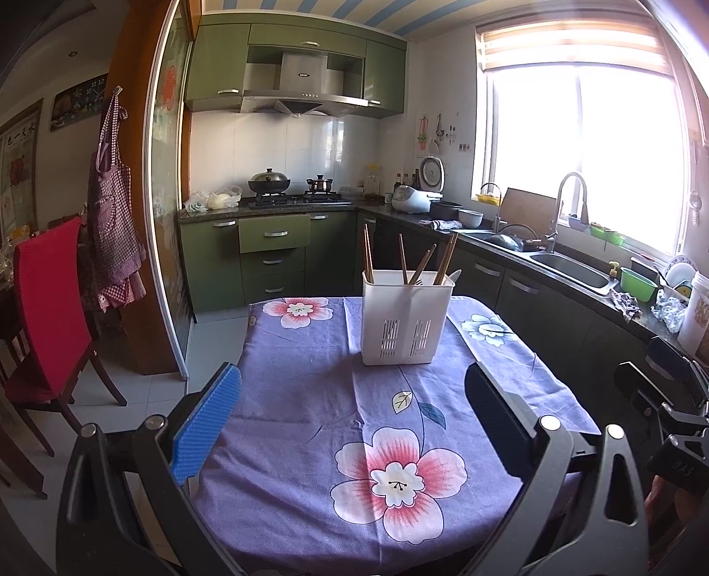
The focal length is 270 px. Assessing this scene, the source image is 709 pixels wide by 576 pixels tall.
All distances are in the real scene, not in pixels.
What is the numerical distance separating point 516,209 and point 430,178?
68.2 cm

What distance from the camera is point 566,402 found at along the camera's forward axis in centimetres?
34.6

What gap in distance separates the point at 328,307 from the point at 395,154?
2.039 meters

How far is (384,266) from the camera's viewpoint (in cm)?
174.6

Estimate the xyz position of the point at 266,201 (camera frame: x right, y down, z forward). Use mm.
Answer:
(-637, -657, 1884)

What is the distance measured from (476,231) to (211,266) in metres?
1.669

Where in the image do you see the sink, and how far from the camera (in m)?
[569,269], 0.976 m

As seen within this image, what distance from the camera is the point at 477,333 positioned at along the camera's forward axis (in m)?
0.571

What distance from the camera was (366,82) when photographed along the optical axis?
5.652 ft

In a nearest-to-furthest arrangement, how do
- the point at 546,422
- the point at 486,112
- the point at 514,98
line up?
1. the point at 546,422
2. the point at 514,98
3. the point at 486,112

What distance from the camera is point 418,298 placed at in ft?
1.350

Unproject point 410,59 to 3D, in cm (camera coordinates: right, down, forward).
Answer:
(50.9, -202.9, 171.7)

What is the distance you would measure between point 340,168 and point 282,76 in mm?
1044

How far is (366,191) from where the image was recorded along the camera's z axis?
2462 mm

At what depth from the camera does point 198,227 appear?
60.21 inches

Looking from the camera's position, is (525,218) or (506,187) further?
(506,187)

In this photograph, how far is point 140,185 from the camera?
2.775 feet

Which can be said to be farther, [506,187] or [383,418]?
[506,187]

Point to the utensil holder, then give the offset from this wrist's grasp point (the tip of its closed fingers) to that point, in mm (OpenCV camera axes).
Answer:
(407,322), offset (88, 17, 299)

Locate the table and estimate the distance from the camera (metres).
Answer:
(309,380), 0.423 metres
